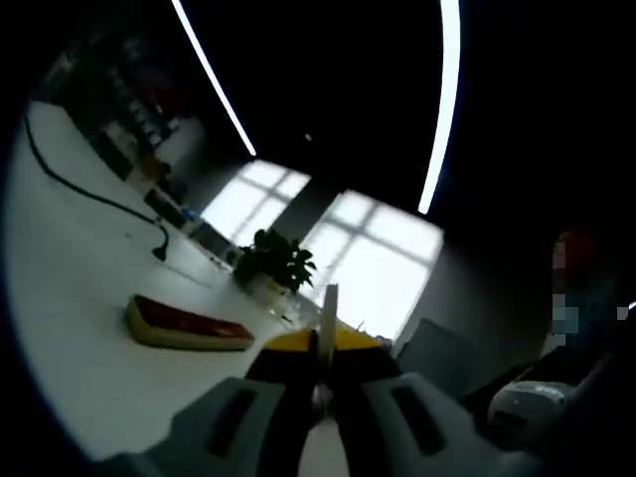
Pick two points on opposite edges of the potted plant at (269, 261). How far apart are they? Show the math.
Physical size ≈ 35.5 cm
Edges: (253, 240), (294, 294)
Apparent size = √((294 − 253)² + (294 − 240)²) = 68 px
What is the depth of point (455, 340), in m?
1.850
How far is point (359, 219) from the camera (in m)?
3.048
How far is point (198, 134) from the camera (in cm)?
388.5
